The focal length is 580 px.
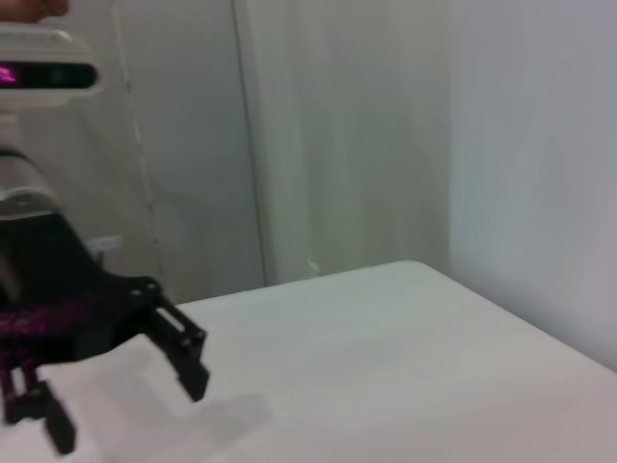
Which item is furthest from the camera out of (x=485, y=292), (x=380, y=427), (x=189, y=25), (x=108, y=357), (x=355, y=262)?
(x=189, y=25)

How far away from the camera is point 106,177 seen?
1665 millimetres

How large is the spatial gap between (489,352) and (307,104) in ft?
2.942

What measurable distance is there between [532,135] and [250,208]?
4.438ft

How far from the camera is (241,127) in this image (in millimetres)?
1793

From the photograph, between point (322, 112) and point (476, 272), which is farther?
point (322, 112)

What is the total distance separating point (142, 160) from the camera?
5.580 feet

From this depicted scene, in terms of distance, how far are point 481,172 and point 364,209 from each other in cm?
50.4

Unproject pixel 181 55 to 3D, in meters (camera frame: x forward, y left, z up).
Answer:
(1.669, 0.379, 0.504)

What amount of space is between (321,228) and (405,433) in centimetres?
95.9

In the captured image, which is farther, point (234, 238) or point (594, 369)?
point (234, 238)

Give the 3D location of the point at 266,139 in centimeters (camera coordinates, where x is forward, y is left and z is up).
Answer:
(165.1, 13.7, 26.5)

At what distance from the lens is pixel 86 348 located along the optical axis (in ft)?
1.006

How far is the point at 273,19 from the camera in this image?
1438 millimetres

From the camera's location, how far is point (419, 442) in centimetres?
44.6

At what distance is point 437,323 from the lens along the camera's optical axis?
62.4 cm

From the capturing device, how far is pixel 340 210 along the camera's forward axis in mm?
1273

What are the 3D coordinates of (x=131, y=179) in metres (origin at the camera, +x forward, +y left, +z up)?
(1.696, 0.531, 0.154)

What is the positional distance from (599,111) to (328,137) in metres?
0.789

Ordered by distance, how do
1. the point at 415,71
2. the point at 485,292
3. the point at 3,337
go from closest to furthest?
1. the point at 3,337
2. the point at 485,292
3. the point at 415,71

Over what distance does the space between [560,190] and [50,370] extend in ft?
1.713

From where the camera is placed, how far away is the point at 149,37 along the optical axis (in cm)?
162.1

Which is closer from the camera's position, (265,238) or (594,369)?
(594,369)
